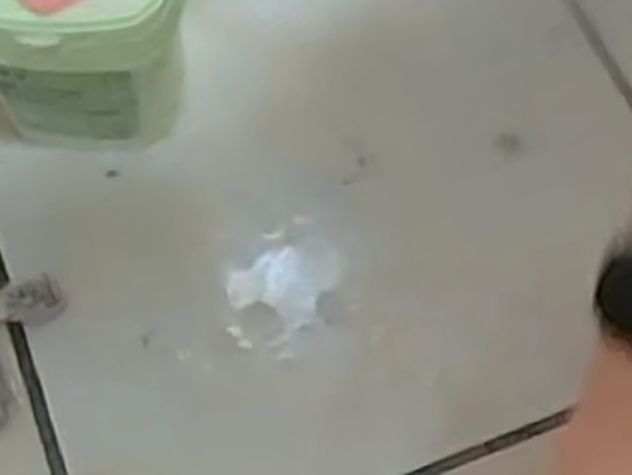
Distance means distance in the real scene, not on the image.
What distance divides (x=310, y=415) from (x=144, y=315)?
83 millimetres

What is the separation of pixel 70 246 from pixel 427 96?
0.189m

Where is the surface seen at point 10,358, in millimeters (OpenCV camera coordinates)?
(-129, 51, 457)

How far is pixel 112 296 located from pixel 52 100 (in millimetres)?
89

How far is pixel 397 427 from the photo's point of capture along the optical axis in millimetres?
459

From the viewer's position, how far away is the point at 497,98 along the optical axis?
53.3 centimetres

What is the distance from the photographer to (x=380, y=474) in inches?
17.68

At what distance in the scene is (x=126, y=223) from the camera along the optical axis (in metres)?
0.489

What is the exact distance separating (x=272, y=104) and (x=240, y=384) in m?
0.144

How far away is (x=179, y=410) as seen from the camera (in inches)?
17.90

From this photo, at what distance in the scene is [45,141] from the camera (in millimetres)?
505

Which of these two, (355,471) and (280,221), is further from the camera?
(280,221)

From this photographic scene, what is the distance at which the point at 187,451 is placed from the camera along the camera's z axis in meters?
0.448

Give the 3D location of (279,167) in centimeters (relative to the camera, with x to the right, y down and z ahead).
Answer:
(-1.7, -3.3, 51.1)

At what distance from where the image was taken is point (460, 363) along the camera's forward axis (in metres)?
0.469

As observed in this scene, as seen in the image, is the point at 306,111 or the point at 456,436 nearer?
the point at 456,436

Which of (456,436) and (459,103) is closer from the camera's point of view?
(456,436)

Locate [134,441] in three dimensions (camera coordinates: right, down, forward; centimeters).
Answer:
(-7.5, 8.4, 44.6)

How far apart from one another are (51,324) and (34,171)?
0.260ft

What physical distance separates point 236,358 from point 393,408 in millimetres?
70

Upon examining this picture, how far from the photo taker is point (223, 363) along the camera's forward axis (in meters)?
0.465
